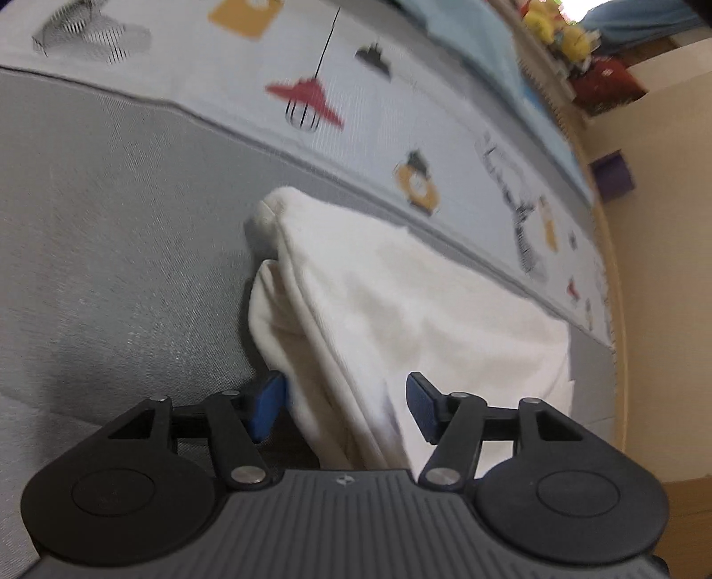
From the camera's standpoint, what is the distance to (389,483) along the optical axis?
5.9cm

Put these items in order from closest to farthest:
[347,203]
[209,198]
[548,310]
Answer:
[209,198]
[347,203]
[548,310]

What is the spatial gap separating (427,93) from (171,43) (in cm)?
35.3

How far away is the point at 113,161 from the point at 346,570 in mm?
230

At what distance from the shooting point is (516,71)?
0.607 metres

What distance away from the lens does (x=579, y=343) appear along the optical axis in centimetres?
56.7

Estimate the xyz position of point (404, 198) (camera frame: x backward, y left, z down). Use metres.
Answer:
(-0.310, -0.053, -0.097)

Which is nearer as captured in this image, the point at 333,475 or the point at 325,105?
the point at 333,475

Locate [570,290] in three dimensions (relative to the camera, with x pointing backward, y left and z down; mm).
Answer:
(-583, -456, -18)

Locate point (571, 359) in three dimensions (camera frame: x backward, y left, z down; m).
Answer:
(-0.517, -0.414, 0.113)

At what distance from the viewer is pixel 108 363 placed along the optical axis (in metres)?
0.141

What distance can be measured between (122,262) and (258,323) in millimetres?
88

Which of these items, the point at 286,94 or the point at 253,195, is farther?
the point at 286,94

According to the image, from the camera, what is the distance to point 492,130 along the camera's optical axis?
0.524m

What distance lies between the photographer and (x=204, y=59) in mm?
208

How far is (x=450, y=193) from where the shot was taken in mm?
364

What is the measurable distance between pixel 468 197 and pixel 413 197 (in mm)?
115

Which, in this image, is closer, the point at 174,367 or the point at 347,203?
the point at 174,367

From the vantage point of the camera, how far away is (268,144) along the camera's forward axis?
0.759 ft

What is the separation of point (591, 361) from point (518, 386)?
1.598 feet

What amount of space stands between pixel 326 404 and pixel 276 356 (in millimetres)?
35

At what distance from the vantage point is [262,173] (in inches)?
8.79

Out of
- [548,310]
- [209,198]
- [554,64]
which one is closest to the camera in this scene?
[209,198]
